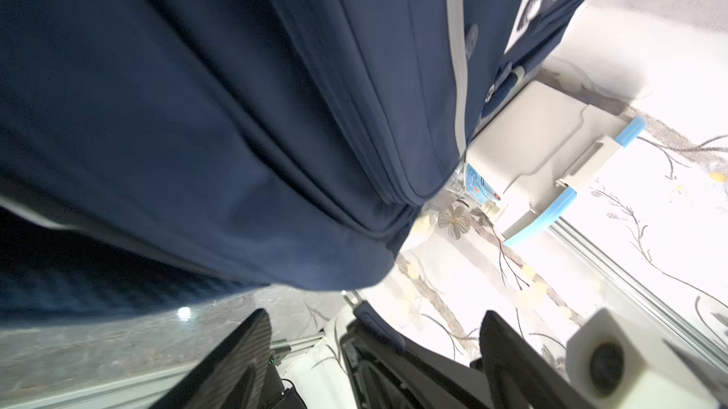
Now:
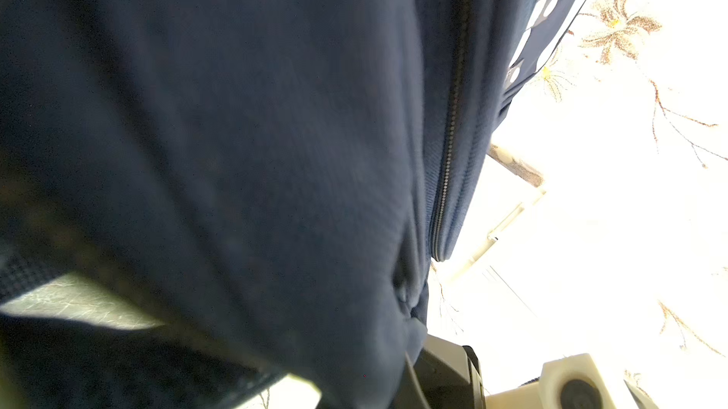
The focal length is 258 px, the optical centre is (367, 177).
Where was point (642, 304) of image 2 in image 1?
out of view
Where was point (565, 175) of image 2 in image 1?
[666, 92]
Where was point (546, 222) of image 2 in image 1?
[635, 156]
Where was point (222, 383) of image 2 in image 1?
on the gripper
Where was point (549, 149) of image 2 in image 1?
[641, 62]
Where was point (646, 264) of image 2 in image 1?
out of view
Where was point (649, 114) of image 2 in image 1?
out of view
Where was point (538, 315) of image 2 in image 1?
[624, 264]
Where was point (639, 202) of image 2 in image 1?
out of view
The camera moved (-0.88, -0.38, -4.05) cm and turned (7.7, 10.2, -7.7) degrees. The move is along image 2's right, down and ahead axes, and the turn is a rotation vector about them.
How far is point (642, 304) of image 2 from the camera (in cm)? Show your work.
Same point in image 1: out of view, so can't triangulate
Depth by eye: about 55.1 cm
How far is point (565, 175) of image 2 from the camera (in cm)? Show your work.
Same point in image 1: (666, 92)
Lens distortion: small
Without the rotation = (666, 92) rotated by (-7.7, -10.2, 7.7) degrees = (576, 170)
Parallax in x = 576 - 565 = 11 px
Pixels from centre = 576 - 367 = 209 px
Depth = (focal length * move right - pixels from centre * move ahead) / parallax = (258 * (-0.88) - 209 * (-4.05)) / 11 = (-227.04 - (-846.45)) / 11 = 619.41 / 11 = 56.3 cm
